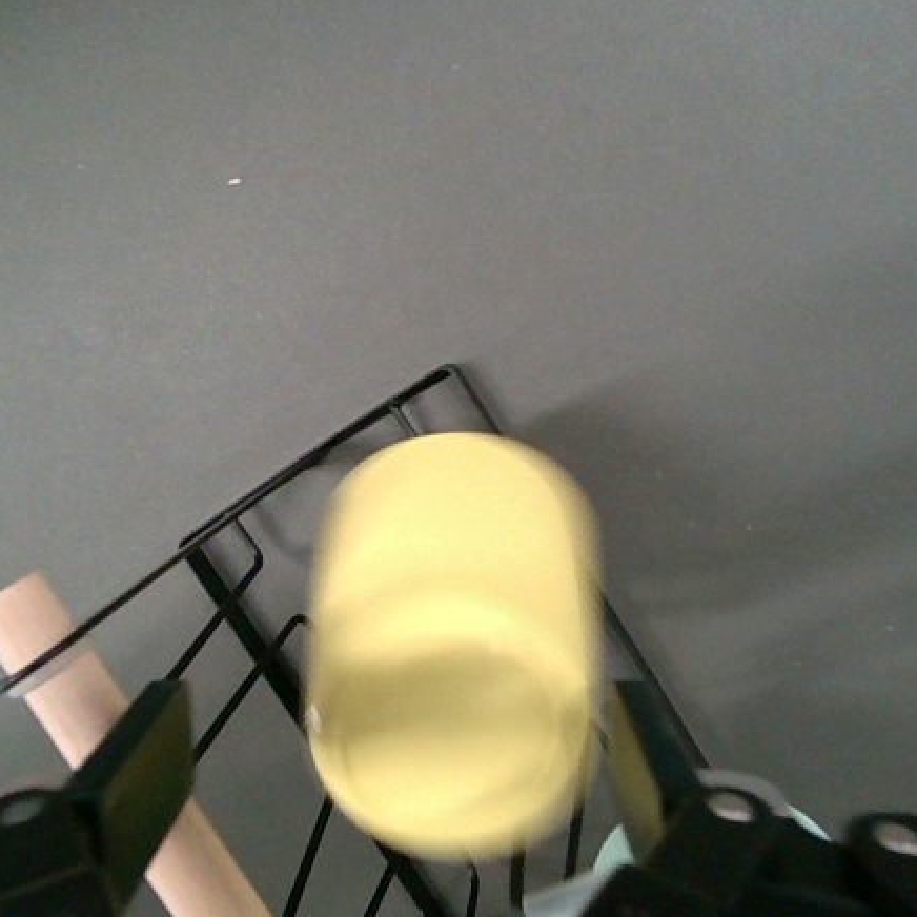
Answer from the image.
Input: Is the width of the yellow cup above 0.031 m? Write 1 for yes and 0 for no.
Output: 1
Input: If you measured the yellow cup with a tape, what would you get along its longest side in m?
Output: 0.107 m
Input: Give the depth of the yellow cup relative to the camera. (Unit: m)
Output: 0.162 m
